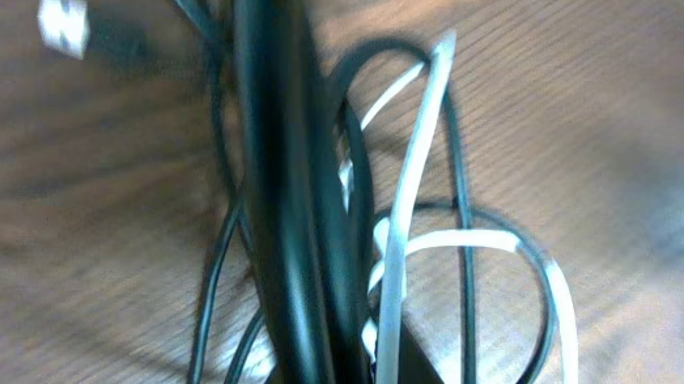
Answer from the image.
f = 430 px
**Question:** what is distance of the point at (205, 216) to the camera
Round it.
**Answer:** 17 centimeters.

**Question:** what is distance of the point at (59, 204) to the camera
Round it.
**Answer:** 16 centimeters.

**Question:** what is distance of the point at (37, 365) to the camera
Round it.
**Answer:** 15 centimeters.

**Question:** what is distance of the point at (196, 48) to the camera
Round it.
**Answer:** 17 centimeters.

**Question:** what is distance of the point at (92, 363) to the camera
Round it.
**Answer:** 16 centimeters.

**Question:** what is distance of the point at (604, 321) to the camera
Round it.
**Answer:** 21 centimeters.

